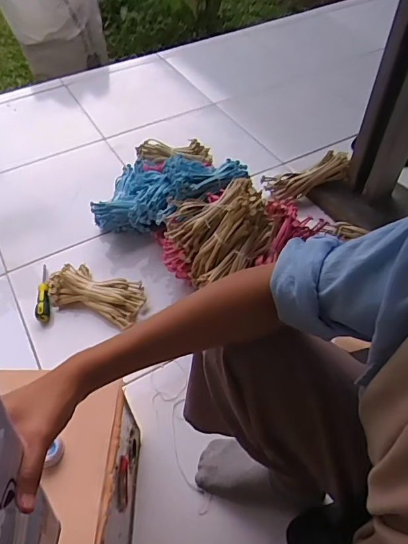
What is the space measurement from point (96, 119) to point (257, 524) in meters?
1.472

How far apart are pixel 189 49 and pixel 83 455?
1513mm

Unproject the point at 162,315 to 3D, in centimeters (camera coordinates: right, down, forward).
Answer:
(-3.9, 4.0, 39.6)

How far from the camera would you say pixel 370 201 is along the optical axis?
3.336 feet

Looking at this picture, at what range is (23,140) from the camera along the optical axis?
4.976 ft

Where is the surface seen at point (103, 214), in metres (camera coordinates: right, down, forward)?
(-0.223, -0.127, 0.959)

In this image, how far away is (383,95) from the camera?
81.4 centimetres

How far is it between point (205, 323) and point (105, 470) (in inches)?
9.10

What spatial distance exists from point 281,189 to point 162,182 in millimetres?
307

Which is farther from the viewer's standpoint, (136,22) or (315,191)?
(136,22)

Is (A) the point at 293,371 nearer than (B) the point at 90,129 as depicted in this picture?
Yes

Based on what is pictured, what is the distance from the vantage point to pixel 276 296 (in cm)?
37.9

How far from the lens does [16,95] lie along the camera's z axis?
1.450m

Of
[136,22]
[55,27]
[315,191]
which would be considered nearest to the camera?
[315,191]

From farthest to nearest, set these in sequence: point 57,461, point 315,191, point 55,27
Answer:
1. point 55,27
2. point 315,191
3. point 57,461

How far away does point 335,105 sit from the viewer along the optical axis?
153.5 cm

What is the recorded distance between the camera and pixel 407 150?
0.931 m

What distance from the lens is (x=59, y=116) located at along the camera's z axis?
1499 mm

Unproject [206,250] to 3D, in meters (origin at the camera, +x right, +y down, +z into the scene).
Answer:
(0.006, -0.042, 0.837)

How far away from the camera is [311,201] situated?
1.061 metres

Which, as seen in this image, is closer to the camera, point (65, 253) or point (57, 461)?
point (57, 461)

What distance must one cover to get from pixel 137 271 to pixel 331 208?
50.8 cm

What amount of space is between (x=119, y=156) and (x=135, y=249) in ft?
1.207
